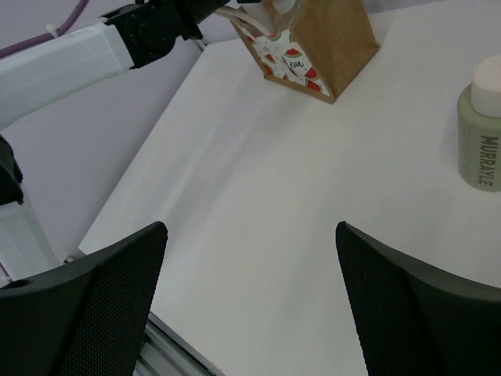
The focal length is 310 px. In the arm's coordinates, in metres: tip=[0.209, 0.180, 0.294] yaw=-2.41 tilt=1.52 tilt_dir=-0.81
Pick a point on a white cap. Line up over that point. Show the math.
White cap: at (486, 86)
Where the gripper would land: (384, 326)
Offset right in the picture ≈ 0.154 m
Offset up in the picture ≈ 0.144 m
Picture right, in the arm's axes = (cos(yaw), sin(yaw)) = (cos(-2.41), sin(-2.41)) = (-0.744, -0.668)
Picture up, in the arm's axes = (-sin(yaw), cos(yaw)) = (0.668, -0.744)
Move = offset right × picture right + offset up × picture up = 0.154 × (-0.744, -0.668) + 0.144 × (0.668, -0.744) = (-0.018, -0.210) m
New position = tip + move = (0.209, 0.180) + (-0.018, -0.210) = (0.191, -0.030) m
Length of the move = √((-0.018)² + (-0.210)²) = 0.211 m
Already lined up (within 0.02 m)? 0.211 ≥ 0.02, so no
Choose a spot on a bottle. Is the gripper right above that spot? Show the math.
Bottle: at (479, 102)
Where the gripper would land: (384, 326)
Offset right in the picture ≈ 0.149 m
Offset up in the picture ≈ 0.146 m
Picture right, in the arm's axes = (cos(yaw), sin(yaw)) = (cos(-2.41), sin(-2.41)) = (-0.744, -0.668)
Picture up, in the arm's axes = (-sin(yaw), cos(yaw)) = (0.668, -0.744)
Move = offset right × picture right + offset up × picture up = 0.149 × (-0.744, -0.668) + 0.146 × (0.668, -0.744) = (-0.013, -0.208) m
New position = tip + move = (0.209, 0.180) + (-0.013, -0.208) = (0.196, -0.028) m
Length of the move = √((-0.013)² + (-0.208)²) = 0.208 m
Lined up (within 0.02 m)? 0.208 ≥ 0.02, so no
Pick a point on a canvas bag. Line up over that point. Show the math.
Canvas bag: at (322, 43)
Where the gripper would land: (384, 326)
Offset right in the picture ≈ 0.027 m, after correcting for the viewing angle (in raw pixels, the point is left of the landing spot)
Offset up in the picture ≈ 0.397 m
Picture right, in the arm's axes = (cos(yaw), sin(yaw)) = (cos(-2.41), sin(-2.41)) = (-0.744, -0.668)
Picture up, in the arm's axes = (-sin(yaw), cos(yaw)) = (0.668, -0.744)
Move = offset right × picture right + offset up × picture up = 0.027 × (-0.744, -0.668) + 0.397 × (0.668, -0.744) = (0.245, -0.313) m
New position = tip + move = (0.209, 0.180) + (0.245, -0.313) = (0.454, -0.133) m
Length of the move = √(0.245² + (-0.313)²) = 0.397 m
Already lined up (within 0.02 m)? 0.397 ≥ 0.02, so no
